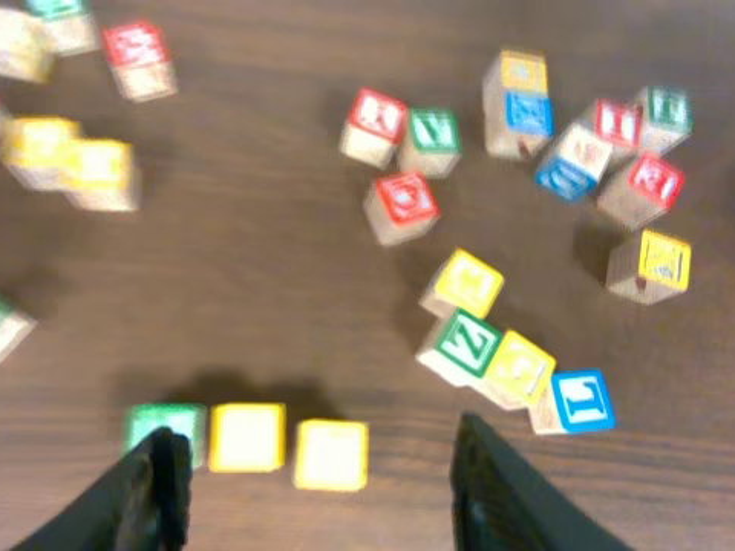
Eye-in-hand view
Input: If you spun the picture half a turn, which of the yellow-faced cube seen at (467, 282) or the green-topped cube seen at (147, 414) would sit higher in the frame?
Options: the green-topped cube | the yellow-faced cube
Output: the green-topped cube
Input: Is the list [the green-topped cube seen at (147, 414), the yellow cube seen at (331, 441)] already sorted by image x from largest to smallest, with x growing rightward?
Options: yes | no
Output: no
Input: Turn this picture through a full turn: is the blue-faced cube seen at (573, 410) then on the right or left of it?
Options: right | left
Output: right
Input: Pushing it toward the image centre, which direction does the blue-faced cube seen at (573, 410) go: right or left?
Options: right | left
Output: left
Input: If the yellow-faced cube seen at (467, 282) were nudged slightly leftward in the image, would it get farther sideways from the yellow cube seen at (331, 441)?
Options: no | yes
Output: no
Input: After swapping the green-topped cube seen at (147, 414) with the yellow-faced cube seen at (467, 282), is the green-topped cube seen at (147, 414) on the left or right side of the yellow-faced cube seen at (467, 282), as seen by the camera?
Options: right | left
Output: right
